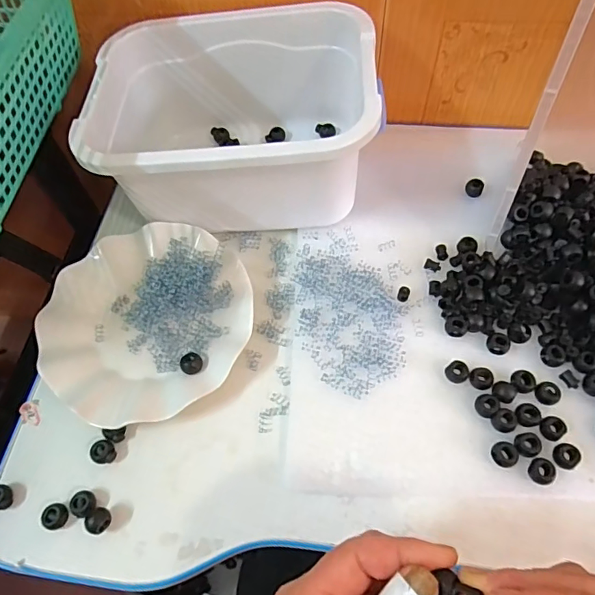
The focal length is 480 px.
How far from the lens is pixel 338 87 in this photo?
1.605 feet

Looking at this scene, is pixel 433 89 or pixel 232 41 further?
pixel 433 89

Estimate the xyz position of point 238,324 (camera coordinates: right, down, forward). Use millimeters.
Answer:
(-50, 23, 399)

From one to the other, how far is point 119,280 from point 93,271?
1.01 inches

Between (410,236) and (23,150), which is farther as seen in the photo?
(410,236)

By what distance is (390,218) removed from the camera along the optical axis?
1.536 ft

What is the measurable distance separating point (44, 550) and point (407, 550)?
27.0 centimetres

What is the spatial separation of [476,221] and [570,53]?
0.170 m

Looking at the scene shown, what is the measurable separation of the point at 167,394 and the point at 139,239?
159 millimetres

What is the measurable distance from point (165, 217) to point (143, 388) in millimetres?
163

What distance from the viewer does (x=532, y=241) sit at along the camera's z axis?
0.409 m

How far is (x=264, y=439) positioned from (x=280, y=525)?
0.207ft

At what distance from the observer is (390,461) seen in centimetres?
35.6

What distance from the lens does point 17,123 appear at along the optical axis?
361 millimetres

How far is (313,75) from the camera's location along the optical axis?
48.6 cm

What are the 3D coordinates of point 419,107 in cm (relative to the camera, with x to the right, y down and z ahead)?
(13.6, -21.2, 53.7)

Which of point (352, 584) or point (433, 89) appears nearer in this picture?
point (352, 584)

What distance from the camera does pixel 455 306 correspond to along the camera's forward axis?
1.341 ft

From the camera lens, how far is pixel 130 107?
1.563 feet

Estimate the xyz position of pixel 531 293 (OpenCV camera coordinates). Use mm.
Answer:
(191, -3, 394)

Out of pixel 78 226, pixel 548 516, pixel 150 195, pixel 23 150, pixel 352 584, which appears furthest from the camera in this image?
pixel 78 226

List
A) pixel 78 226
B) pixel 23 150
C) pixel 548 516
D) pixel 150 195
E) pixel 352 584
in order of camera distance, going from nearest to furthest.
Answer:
pixel 352 584, pixel 548 516, pixel 23 150, pixel 150 195, pixel 78 226

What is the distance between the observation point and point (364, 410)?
0.373 m
